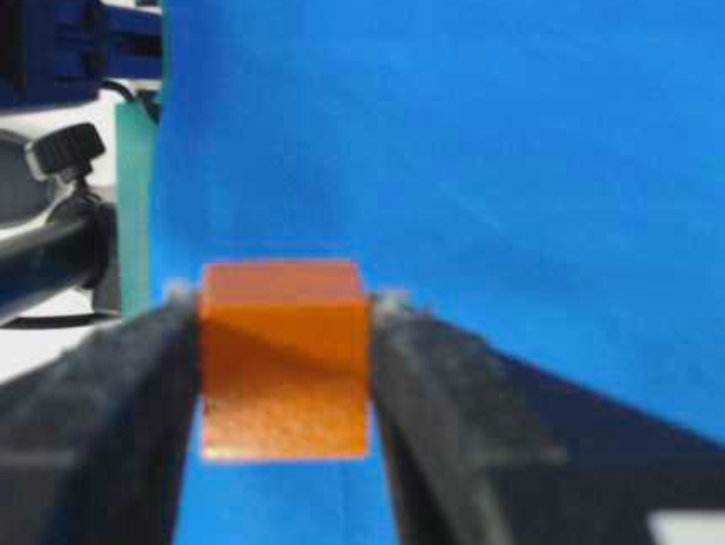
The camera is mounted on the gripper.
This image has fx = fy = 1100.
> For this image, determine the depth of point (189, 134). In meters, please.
0.340 meters.
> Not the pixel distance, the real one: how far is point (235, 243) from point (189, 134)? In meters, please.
0.038 meters.
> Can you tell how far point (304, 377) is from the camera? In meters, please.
0.156 meters.
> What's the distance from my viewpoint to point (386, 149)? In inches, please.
14.1 inches.
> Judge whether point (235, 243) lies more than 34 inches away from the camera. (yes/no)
No.
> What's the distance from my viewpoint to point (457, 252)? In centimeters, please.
36.5 centimeters.
